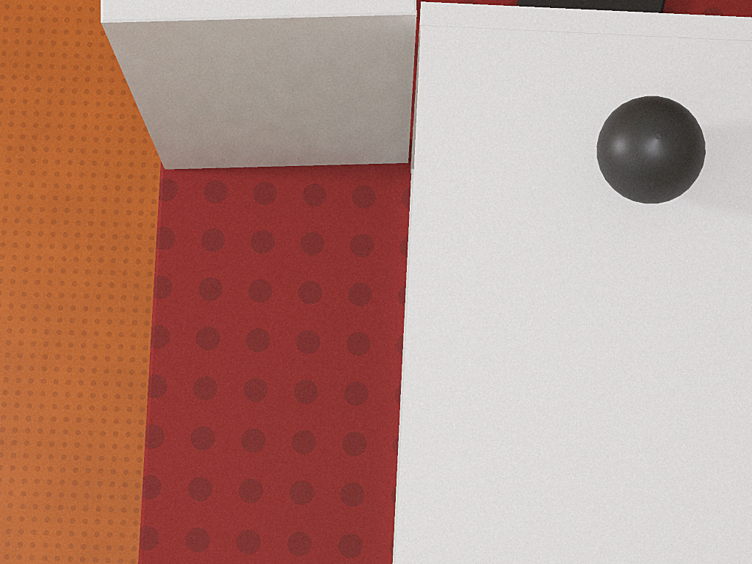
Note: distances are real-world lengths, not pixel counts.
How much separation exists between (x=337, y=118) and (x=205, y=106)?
6.8 centimetres

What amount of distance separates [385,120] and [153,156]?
907 millimetres

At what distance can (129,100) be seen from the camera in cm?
193.0

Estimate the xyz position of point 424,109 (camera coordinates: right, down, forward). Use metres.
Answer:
(0.020, -0.070, 0.861)

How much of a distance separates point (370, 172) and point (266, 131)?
0.310 ft

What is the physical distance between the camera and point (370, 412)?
110.6 centimetres

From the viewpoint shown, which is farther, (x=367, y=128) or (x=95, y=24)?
(x=95, y=24)

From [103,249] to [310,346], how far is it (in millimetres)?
823

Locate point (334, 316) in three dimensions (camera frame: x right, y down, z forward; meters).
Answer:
(-0.022, 0.018, 1.115)

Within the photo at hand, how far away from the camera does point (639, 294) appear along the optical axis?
847 millimetres

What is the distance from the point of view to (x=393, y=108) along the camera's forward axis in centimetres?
101.6

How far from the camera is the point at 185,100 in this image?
39.06 inches

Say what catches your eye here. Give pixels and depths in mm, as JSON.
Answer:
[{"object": "ball", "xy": [651, 150], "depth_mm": 815}]

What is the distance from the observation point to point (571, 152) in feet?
2.815

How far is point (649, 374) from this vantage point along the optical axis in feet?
2.762

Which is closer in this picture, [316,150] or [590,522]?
[590,522]

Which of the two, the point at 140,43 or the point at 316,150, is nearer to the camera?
the point at 140,43

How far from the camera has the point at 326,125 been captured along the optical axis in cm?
104.5
